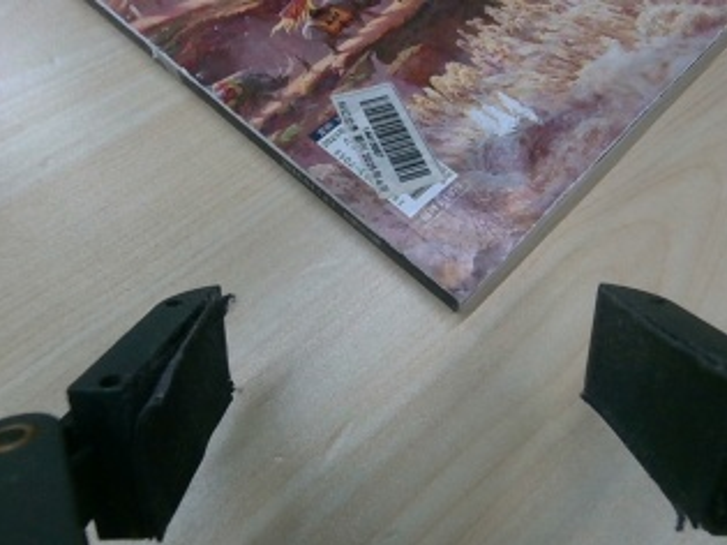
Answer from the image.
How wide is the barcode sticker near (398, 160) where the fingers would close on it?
0.7 inches
